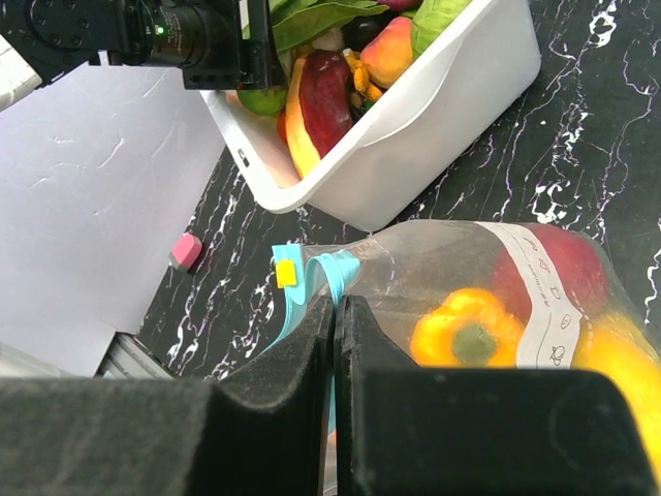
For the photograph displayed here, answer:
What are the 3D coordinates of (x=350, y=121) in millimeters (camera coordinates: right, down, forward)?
(23, -137, 486)

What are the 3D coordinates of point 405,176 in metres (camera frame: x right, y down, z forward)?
(0.075, -0.071, 0.442)

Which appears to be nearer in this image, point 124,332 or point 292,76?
point 292,76

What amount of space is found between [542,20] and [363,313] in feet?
1.612

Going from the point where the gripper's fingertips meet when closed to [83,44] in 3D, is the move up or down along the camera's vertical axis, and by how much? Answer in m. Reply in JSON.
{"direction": "up", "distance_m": 0.168}

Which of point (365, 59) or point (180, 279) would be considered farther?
point (180, 279)

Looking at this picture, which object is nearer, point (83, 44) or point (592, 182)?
point (83, 44)

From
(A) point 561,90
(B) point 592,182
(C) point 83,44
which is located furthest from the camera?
(A) point 561,90

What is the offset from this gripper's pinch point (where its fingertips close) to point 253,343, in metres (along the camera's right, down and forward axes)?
(-0.098, 0.102, 0.421)

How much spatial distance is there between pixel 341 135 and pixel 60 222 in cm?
46.5

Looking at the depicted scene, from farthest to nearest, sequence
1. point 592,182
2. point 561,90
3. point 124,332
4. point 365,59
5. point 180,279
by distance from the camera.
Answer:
point 124,332, point 180,279, point 365,59, point 561,90, point 592,182

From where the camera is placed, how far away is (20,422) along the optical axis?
33 millimetres

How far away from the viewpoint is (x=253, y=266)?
62.6 cm

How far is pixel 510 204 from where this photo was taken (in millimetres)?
417

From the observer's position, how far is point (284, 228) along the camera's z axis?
2.009 ft

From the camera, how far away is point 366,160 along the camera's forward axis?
0.399 metres

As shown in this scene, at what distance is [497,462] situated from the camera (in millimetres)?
29

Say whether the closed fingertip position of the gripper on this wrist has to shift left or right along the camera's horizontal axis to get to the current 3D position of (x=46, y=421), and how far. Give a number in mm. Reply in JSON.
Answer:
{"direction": "left", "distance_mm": 23}

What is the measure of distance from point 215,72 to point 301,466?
0.474 m

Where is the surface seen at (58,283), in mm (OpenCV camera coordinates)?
(-409, 54, 701)

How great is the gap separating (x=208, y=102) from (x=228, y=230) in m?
0.205

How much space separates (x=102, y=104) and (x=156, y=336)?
1.173 ft

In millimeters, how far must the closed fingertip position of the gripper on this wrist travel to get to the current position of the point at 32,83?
311

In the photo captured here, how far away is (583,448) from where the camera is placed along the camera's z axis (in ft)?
0.096

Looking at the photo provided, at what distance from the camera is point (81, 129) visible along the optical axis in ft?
2.218

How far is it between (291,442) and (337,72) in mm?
519

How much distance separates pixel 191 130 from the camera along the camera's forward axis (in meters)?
0.785
